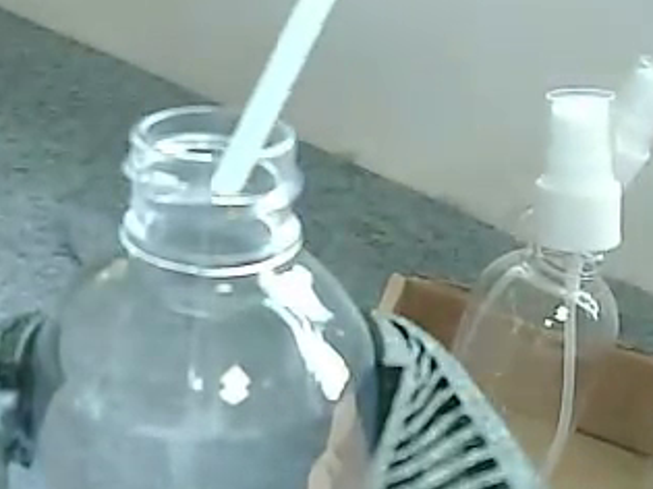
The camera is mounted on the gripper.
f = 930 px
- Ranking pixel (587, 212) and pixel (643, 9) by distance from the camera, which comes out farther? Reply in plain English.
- Pixel (643, 9), it's more distant.
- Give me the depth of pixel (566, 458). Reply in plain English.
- That's 35.2 cm.
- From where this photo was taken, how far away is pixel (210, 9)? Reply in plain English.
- Estimated at 54.7 cm.
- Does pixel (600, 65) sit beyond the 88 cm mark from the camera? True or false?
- False.
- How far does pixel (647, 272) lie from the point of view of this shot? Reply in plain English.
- That's 47.7 cm.
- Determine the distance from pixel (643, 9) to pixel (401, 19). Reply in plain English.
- Around 11.9 cm.
